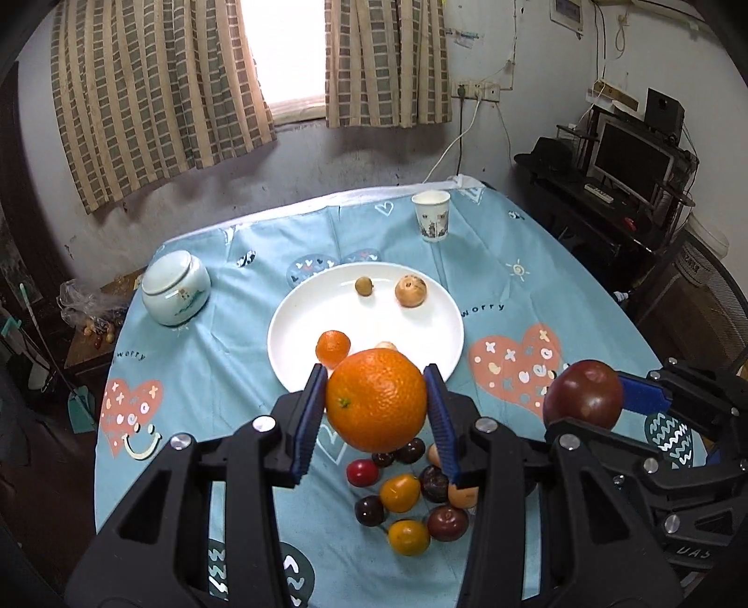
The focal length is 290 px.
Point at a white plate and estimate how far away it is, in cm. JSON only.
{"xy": [434, 346], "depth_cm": 36.5}
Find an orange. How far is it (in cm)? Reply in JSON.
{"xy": [377, 400], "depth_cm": 9.9}
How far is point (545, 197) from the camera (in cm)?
106.2
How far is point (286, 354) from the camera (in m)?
0.35
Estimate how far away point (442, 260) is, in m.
0.49
